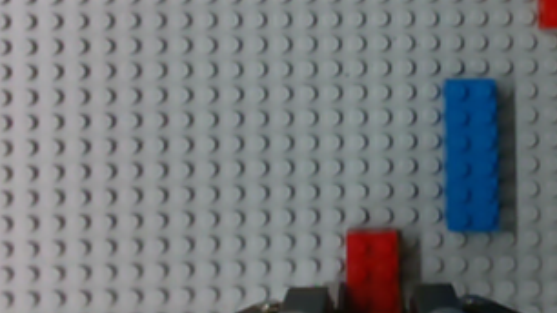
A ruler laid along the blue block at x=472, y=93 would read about 0.047 m.
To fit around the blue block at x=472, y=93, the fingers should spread 0.016 m.
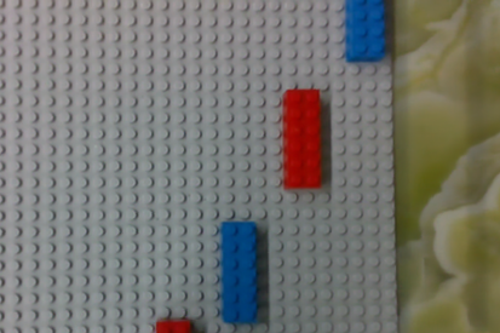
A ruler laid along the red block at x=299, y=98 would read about 0.047 m.
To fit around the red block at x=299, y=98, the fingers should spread 0.017 m.
